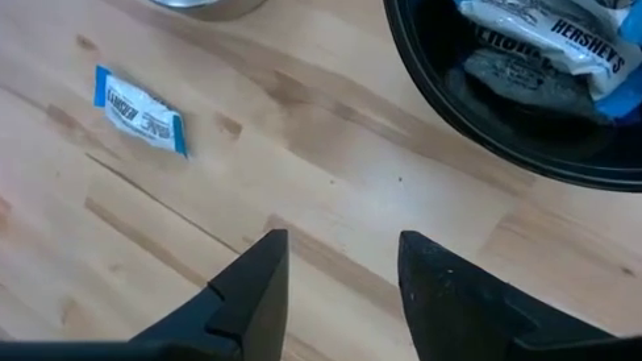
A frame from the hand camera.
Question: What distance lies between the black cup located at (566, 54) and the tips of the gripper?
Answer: Approximately 12.3 cm.

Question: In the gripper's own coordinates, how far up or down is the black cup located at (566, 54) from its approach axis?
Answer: Up by 4.4 cm.

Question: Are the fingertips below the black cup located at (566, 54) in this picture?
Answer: Yes.

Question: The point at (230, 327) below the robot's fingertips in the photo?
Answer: Yes.

